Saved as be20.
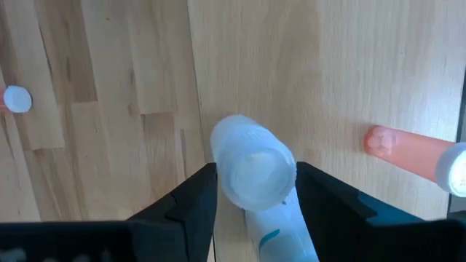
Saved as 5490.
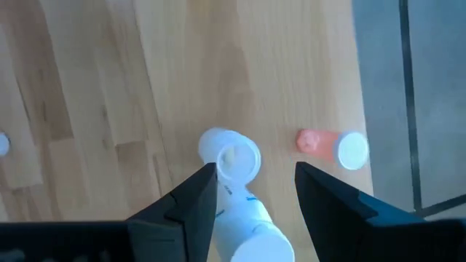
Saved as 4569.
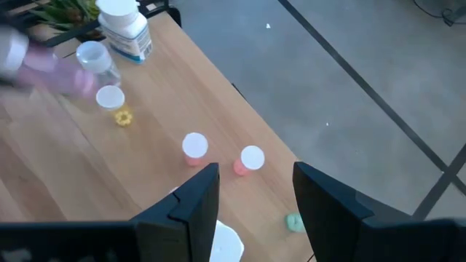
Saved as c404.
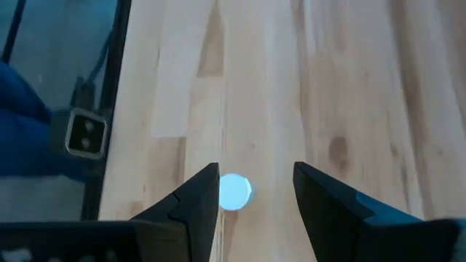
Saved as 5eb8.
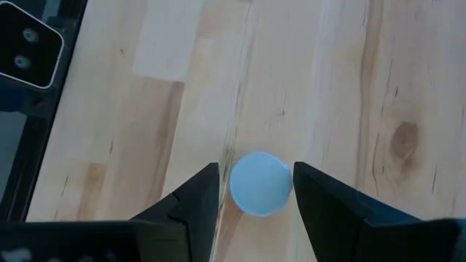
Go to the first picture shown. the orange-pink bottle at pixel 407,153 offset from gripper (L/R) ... Right 9cm
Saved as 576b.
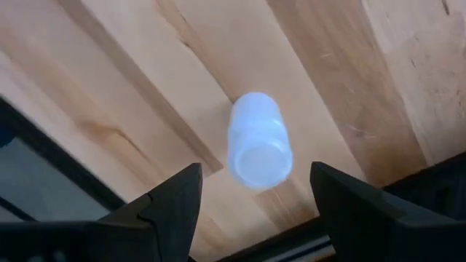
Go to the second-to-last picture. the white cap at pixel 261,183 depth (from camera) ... 10cm
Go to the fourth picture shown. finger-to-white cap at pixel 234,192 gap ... 7cm
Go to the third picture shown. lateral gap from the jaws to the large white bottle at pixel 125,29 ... Left 14cm
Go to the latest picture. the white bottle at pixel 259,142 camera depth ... 11cm
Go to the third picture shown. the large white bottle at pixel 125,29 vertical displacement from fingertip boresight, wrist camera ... Up 7cm
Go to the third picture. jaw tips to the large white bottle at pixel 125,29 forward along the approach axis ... 20cm
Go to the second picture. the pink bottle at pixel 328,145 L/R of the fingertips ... Right
